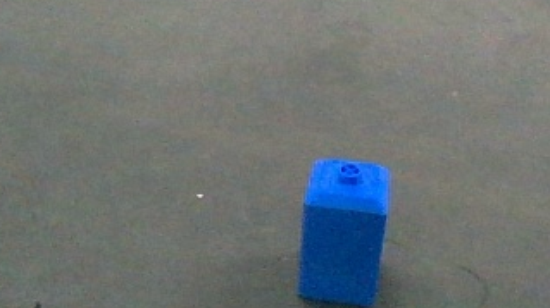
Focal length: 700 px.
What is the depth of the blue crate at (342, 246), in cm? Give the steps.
Physical size ≈ 8.1 cm
Opposite edges: (338, 302), (349, 161)
Apparent size = √((349 - 338)² + (302 - 161)²) = 141 px
Depth = focal length · physical size / apparent size = 700 · 8.1 / 141 = 40.2 cm
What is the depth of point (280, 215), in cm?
46.9
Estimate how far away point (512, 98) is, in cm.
65.3
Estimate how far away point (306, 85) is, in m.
0.656
